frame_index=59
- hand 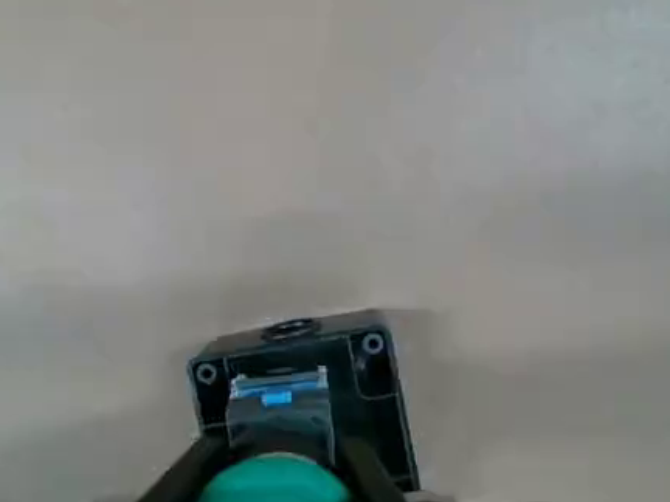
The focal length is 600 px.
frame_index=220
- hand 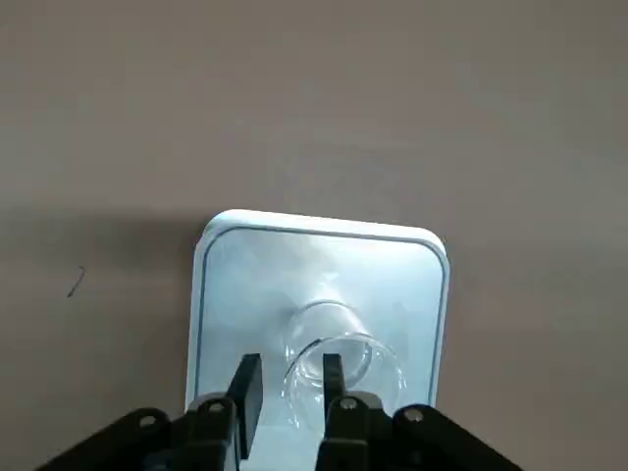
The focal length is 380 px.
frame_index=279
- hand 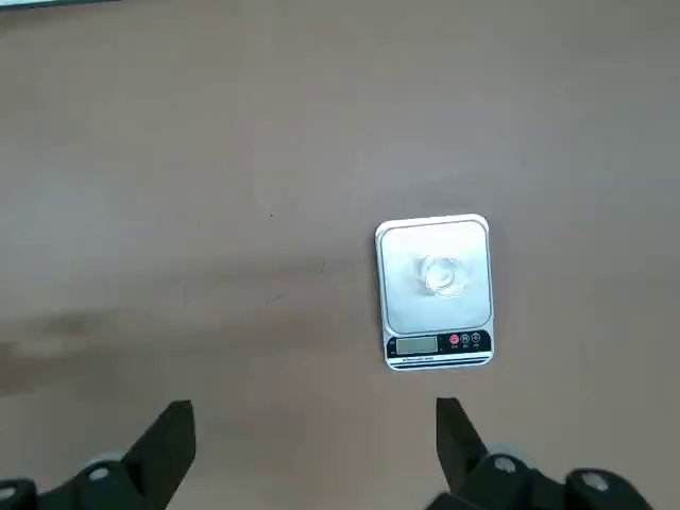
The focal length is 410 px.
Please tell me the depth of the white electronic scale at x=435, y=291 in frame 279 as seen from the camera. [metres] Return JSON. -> {"estimate_m": 0.530}
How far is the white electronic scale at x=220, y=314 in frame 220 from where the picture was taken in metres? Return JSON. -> {"estimate_m": 0.206}
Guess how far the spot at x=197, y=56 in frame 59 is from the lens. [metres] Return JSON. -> {"estimate_m": 0.228}
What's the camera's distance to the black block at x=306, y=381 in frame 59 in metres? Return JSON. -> {"estimate_m": 0.184}
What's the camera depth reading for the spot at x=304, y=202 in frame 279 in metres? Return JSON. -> {"estimate_m": 0.558}
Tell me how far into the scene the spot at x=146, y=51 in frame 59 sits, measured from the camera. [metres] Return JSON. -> {"estimate_m": 0.229}
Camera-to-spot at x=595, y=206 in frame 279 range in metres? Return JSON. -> {"estimate_m": 0.545}
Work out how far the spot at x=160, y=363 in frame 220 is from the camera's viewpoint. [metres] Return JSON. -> {"estimate_m": 0.235}
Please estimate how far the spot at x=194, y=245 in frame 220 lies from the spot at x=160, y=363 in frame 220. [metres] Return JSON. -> {"estimate_m": 0.077}
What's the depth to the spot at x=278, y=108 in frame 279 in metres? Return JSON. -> {"estimate_m": 0.548}
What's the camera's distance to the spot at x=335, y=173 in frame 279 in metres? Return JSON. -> {"estimate_m": 0.553}
